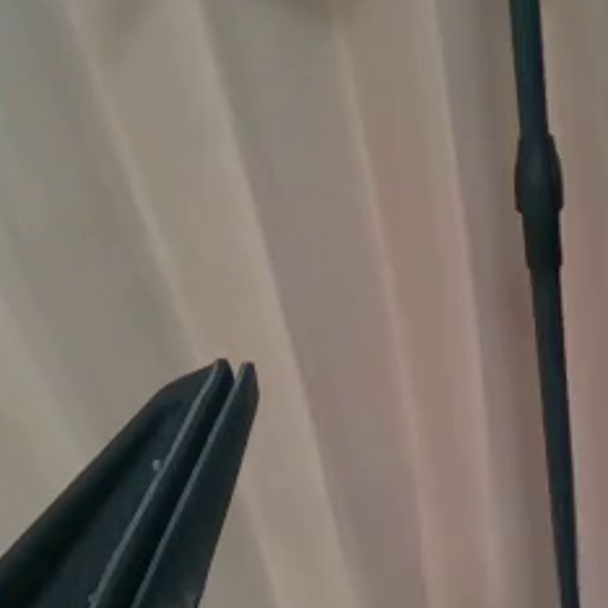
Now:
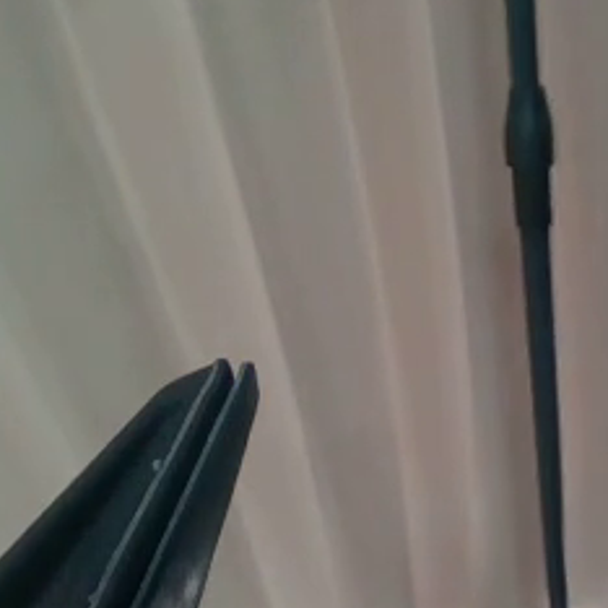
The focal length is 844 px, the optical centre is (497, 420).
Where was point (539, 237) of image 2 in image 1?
[549, 279]
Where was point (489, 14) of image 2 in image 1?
[499, 69]
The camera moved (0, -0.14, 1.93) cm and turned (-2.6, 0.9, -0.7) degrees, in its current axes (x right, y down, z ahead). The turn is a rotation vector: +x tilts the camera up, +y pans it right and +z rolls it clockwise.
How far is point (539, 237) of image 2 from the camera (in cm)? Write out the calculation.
Match in image 1: (549, 279)
Lens distortion: small
Corrected for the turn = (549, 279) rotated by (2.6, -0.9, 0.7) degrees = (538, 240)
Shift in y = 240 − 237 = 3 px, too small to triangulate
Depth ≈ 61.5 cm
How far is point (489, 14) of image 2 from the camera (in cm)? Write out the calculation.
Match in image 1: (499, 69)
Lens distortion: small
Corrected for the turn = (499, 69) rotated by (2.6, -0.9, 0.7) degrees = (490, 23)
Shift in y = 23 − 14 = 9 px, too small to triangulate
Depth ≈ 66.1 cm
